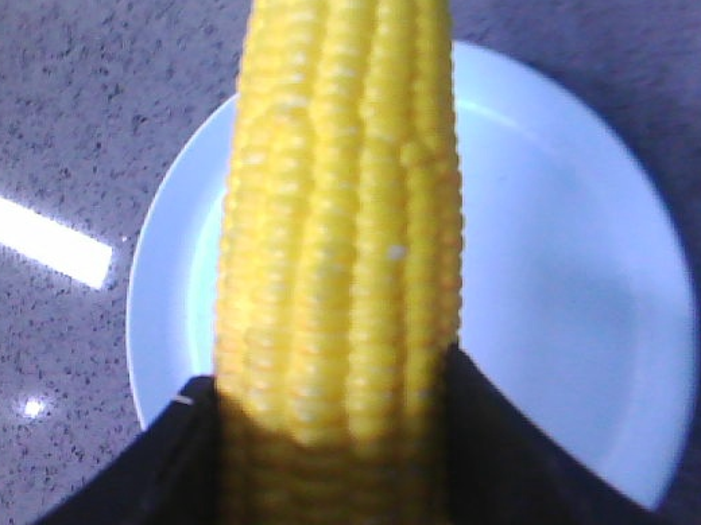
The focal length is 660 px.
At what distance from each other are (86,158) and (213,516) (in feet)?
0.811

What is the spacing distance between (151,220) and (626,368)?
166 millimetres

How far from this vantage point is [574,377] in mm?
199

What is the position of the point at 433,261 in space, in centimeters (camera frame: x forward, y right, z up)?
(10.2, 1.3, 0.0)

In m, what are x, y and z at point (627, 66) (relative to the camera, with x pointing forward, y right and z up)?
(0.208, 0.085, 0.061)

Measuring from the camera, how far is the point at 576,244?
7.91 inches

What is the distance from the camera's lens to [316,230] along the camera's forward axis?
3.85 inches

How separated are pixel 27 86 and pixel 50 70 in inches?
0.58

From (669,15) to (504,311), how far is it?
0.338ft

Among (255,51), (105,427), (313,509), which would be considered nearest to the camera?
(313,509)

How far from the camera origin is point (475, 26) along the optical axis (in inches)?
8.98

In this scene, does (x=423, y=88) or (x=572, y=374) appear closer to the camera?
(x=423, y=88)

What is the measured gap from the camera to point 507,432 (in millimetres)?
84

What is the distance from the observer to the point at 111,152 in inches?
11.09

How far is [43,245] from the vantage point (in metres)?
0.289

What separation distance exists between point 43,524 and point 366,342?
0.149 ft

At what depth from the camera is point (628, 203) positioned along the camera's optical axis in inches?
7.34

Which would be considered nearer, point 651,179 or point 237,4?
point 651,179

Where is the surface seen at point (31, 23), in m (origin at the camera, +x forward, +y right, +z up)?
(0.310, -0.152, 0.114)

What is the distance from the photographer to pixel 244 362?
3.82 inches

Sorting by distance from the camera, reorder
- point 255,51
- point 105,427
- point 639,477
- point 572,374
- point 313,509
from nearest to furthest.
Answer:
point 313,509
point 255,51
point 639,477
point 572,374
point 105,427

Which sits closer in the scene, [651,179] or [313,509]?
[313,509]

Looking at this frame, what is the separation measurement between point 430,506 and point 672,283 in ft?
0.431
